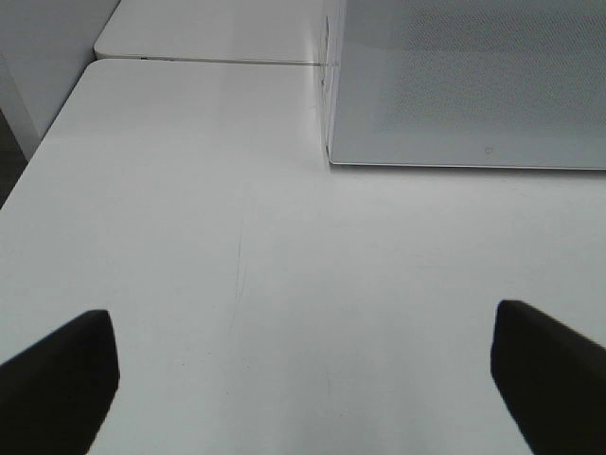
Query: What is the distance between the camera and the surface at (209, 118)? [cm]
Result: 60.3 centimeters
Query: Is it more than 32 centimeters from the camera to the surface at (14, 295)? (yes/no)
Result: Yes
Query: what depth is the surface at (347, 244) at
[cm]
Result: 47.2 centimeters
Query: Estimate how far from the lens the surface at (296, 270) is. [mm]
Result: 449 millimeters
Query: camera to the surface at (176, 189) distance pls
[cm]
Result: 51.8 centimeters
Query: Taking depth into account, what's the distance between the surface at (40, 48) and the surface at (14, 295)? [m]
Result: 0.304 meters
